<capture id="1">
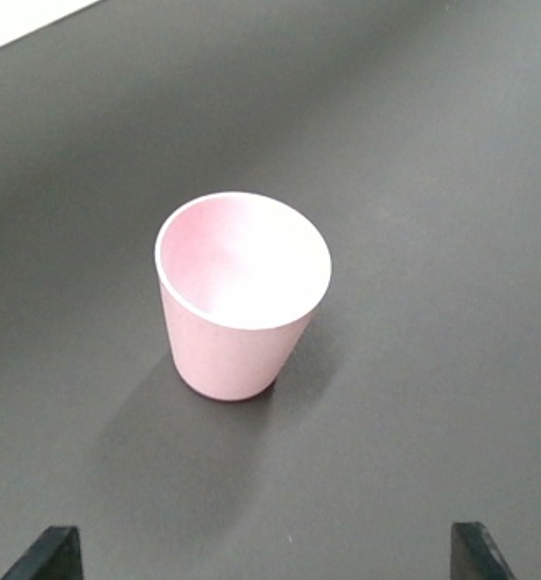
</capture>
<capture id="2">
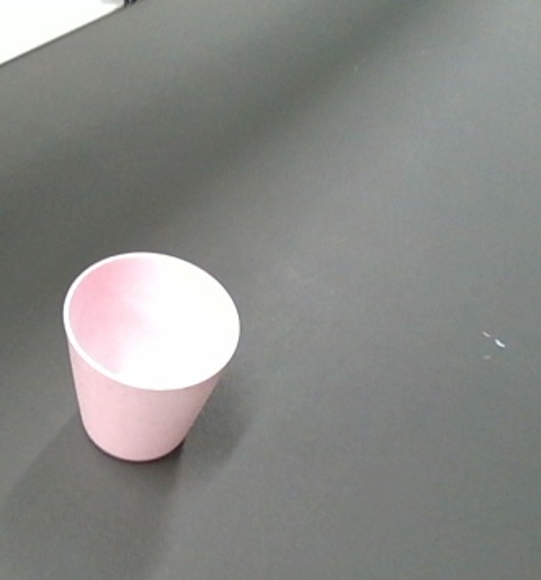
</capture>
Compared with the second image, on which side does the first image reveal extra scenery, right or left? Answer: left
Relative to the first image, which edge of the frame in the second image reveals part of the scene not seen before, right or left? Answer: right
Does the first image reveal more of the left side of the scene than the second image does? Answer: yes
